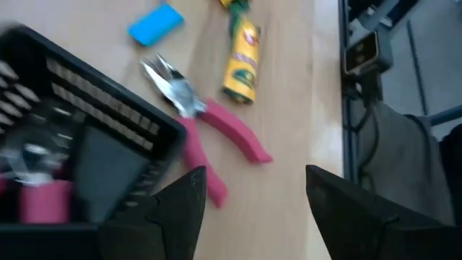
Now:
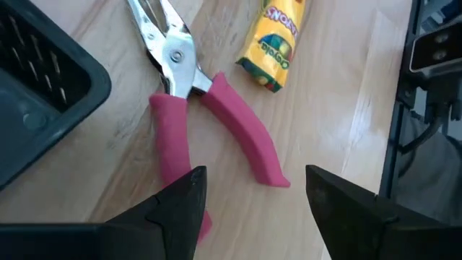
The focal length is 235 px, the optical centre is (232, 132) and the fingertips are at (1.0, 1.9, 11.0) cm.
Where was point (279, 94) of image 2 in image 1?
[253, 107]
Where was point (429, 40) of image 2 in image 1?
[354, 50]
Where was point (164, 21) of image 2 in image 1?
[167, 74]
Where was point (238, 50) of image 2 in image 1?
[219, 83]
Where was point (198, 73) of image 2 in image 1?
[196, 101]
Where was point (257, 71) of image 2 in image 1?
[235, 94]
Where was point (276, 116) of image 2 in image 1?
[254, 121]
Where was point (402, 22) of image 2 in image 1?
[334, 41]
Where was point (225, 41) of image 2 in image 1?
[209, 79]
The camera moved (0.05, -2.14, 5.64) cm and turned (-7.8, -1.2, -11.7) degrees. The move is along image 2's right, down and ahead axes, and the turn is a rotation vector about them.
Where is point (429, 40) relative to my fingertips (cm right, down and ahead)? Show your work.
Match in image 1: (354, 50)
Lens distortion: small
With the camera's turn undone = (354, 50) rotated by (7.8, 1.2, 11.7) degrees = (385, 41)
Parallax in x = 385 - 429 = -44 px
Pixels from centre = 385 - 232 = 153 px
Depth = (focal length * move right - pixels from centre * move ahead) / parallax = (235 * 0.05 - 153 * 5.64) / (-44) = (11.75 - 862.92) / (-44) = -851.17 / (-44) = 19.3 cm
Right of the camera ~ 16.4 cm
Down from the camera ~ -7.7 cm
From the fingertips = (right, down, depth) - fingertips = (16.4, -7.7, 19.3) - (1.0, 1.9, 11.0) = (15.4, -9.6, 8.3) cm
Between the fingers? no
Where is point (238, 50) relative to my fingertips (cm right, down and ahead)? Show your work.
Match in image 1: (219, 83)
Lens distortion: small
With the camera's turn undone = (219, 83) rotated by (7.8, 1.2, 11.7) degrees = (237, 47)
Parallax in y = 47 - 50 = -3 px, too small to triangulate
Depth by eye ~ 13.3 cm
Right of the camera = (x - centre x) * depth / focal length = (238 - 232) * 13.3 / 235 = 0.3 cm
Down from the camera = (y - centre y) * depth / focal length = (50 - 132) * 13.3 / 235 = -4.6 cm
From the fingertips = (right, down, depth) - fingertips = (0.3, -4.6, 13.3) - (1.0, 1.9, 11.0) = (-0.7, -6.5, 2.3) cm
Between the fingers? no
